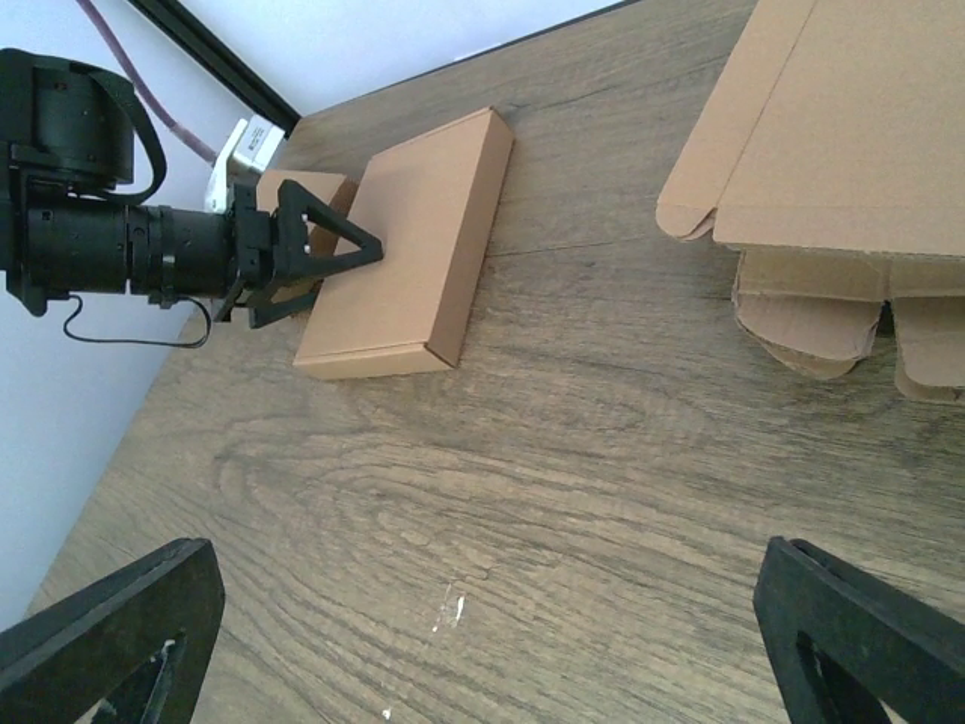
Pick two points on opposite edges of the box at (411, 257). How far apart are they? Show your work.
True span: about 21.0 cm
Opposite edges: (370, 376), (461, 118)
Span in pixels = sqrt((461 - 370)^2 + (376 - 118)^2) = 274 px
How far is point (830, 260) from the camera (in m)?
0.25
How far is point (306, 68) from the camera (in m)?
0.70
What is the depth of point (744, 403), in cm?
25.9
